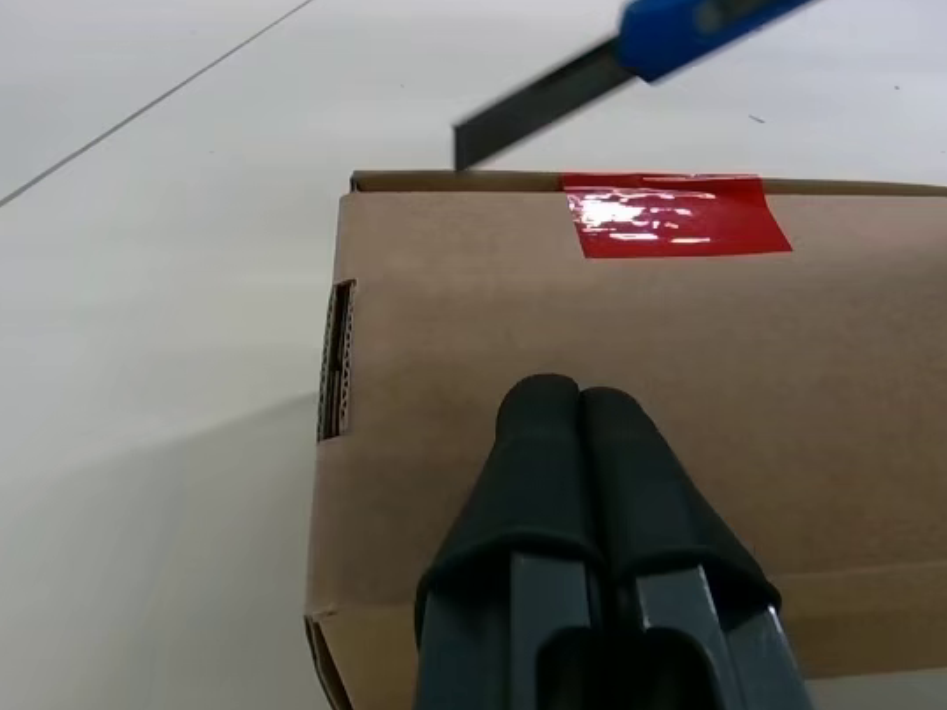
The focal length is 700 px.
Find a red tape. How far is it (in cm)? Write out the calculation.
Location: (670, 215)
Edge pixels: (571, 216), (772, 216)
Apparent size = 772 - 571 = 201 px
Real size ≈ 4.4 cm
Distance = focal length * real size / apparent size = 700 * 4.4 / 201 = 15.3 cm
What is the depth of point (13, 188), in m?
0.239
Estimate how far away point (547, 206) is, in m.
0.144
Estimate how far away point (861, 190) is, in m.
0.157
